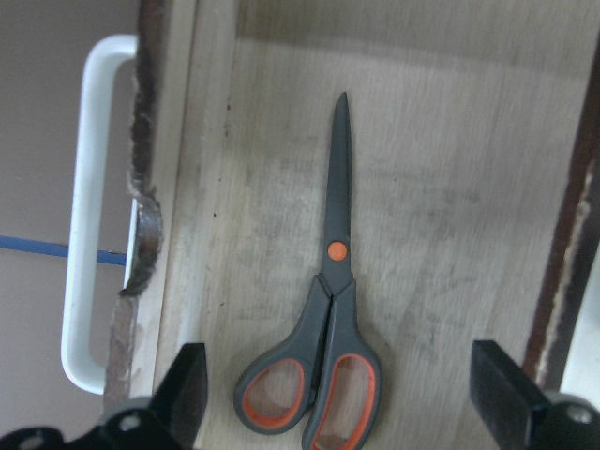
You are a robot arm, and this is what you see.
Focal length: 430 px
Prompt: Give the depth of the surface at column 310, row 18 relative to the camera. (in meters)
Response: Somewhere near 0.211 m.

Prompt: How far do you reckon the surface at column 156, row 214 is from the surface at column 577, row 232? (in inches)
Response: 6.0 in

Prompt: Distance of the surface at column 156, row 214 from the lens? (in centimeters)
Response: It's about 17.3 cm away.

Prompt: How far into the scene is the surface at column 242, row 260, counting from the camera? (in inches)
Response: Approximately 8.9 in.

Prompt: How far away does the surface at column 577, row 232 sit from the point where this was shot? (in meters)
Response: Somewhere near 0.144 m.

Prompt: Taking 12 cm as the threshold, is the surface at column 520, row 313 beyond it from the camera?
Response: yes

